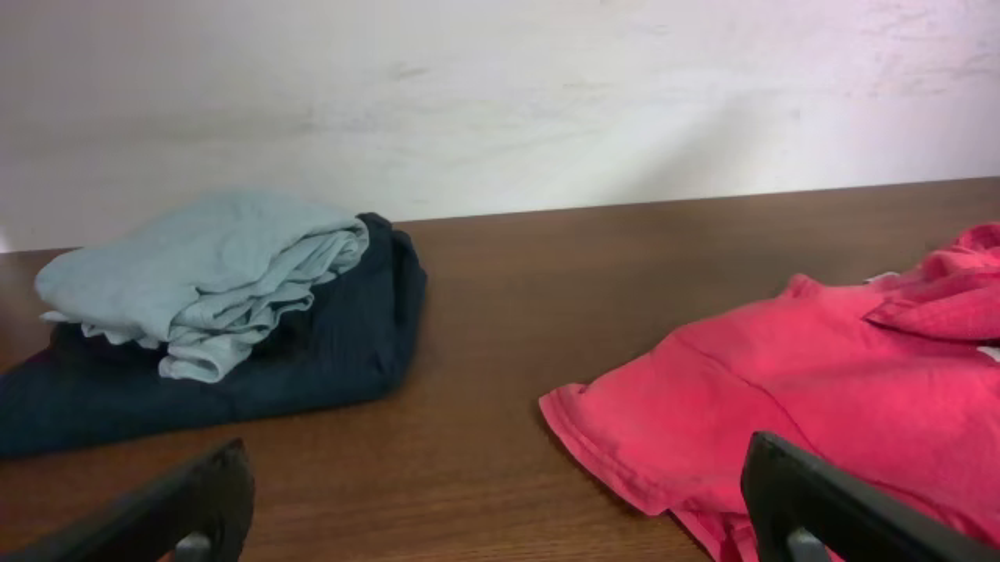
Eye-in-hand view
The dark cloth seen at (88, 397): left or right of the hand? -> To line up with the dark cloth seen at (88, 397), the gripper must shift left.
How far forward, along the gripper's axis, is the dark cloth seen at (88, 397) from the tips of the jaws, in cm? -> Projected onto the approach axis, the distance from the fingertips to the dark cloth seen at (88, 397) comes to 17.7 centimetres.
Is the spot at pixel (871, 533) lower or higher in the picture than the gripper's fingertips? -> In the picture, the spot at pixel (871, 533) appears lower than the gripper's fingertips.
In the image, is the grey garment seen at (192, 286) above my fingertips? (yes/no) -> Yes.
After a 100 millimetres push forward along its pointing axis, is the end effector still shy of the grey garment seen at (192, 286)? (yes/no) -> Yes.
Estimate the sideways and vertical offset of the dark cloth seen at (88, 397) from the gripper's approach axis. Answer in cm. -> To center the dark cloth seen at (88, 397) on the tool axis, the gripper moves 25.6 centimetres left and 12.9 centimetres down.
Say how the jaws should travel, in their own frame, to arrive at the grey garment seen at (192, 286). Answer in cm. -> Using the gripper's own axes, the move from the fingertips to the grey garment seen at (192, 286) is 19.6 centimetres left, 7.1 centimetres down and 21.5 centimetres forward.
